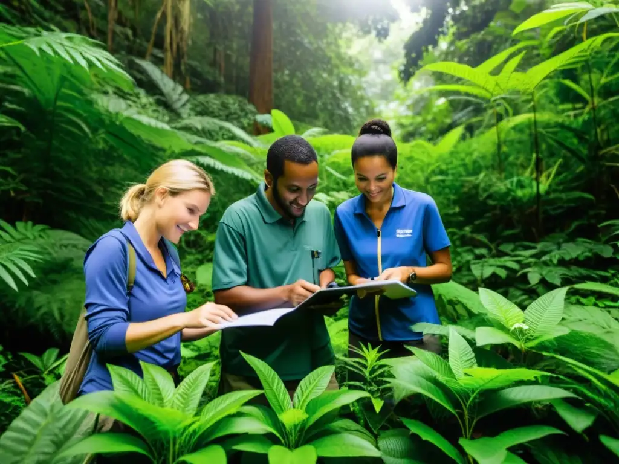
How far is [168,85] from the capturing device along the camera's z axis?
603 cm

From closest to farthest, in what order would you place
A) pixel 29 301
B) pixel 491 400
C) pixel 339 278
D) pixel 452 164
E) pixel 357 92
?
pixel 491 400 < pixel 29 301 < pixel 339 278 < pixel 452 164 < pixel 357 92

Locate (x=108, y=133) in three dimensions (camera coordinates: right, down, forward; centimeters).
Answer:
(-189, -93, 386)

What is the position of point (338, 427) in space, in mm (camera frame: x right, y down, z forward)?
(91, 620, 1301)

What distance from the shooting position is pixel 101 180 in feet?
13.0

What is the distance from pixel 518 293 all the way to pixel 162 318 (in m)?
2.69

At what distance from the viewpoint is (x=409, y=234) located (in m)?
1.83

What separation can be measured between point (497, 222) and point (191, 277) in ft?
10.4

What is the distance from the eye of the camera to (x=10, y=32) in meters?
2.92

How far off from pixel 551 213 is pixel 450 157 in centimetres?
170

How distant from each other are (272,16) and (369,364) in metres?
7.71

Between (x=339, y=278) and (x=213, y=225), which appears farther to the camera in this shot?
(x=213, y=225)

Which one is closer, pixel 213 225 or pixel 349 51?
pixel 213 225

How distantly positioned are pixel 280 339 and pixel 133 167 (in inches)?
137

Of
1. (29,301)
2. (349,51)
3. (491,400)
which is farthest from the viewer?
(349,51)

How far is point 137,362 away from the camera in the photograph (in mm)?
1365

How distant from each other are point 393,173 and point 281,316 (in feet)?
2.83

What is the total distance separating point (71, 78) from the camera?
346cm

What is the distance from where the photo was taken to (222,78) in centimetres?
876

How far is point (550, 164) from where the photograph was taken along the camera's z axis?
435 centimetres

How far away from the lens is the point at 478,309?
2.30 metres

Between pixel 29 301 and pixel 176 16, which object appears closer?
pixel 29 301

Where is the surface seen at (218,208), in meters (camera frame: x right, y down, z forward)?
(-1.11, -0.28, 5.01)
